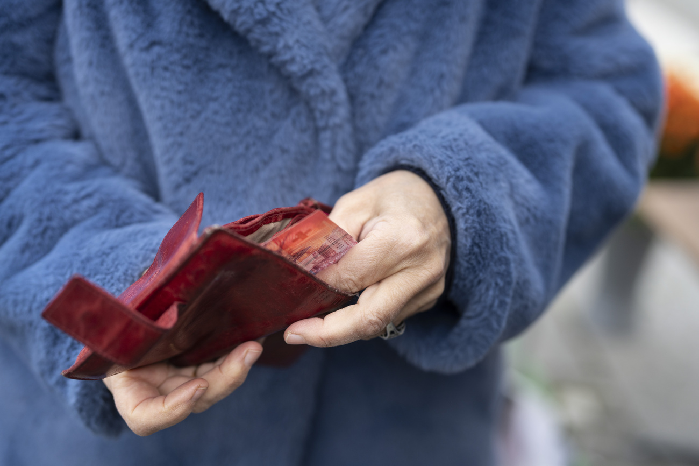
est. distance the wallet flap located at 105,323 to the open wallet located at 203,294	5cm
